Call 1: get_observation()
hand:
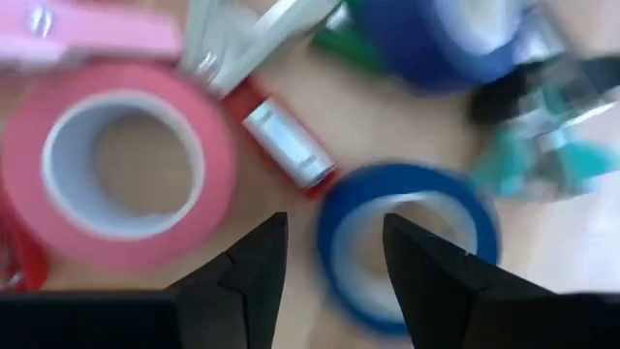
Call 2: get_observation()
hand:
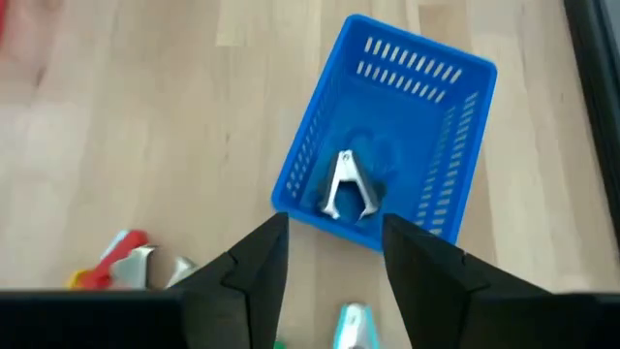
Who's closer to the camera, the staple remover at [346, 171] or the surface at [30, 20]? the staple remover at [346, 171]
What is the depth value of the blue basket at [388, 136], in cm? 26.1 centimeters
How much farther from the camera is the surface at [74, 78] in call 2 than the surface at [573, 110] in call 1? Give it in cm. 14.5 centimeters
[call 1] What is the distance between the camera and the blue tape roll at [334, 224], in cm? 10.5 centimeters
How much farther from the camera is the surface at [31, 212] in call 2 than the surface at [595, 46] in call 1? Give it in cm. 8.5 centimeters
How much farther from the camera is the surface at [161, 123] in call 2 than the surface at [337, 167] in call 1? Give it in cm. 13.8 centimeters
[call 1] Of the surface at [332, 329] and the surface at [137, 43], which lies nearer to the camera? the surface at [137, 43]
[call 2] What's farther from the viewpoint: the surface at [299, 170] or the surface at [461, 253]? the surface at [299, 170]
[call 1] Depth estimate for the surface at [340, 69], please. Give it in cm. 12.2 centimeters
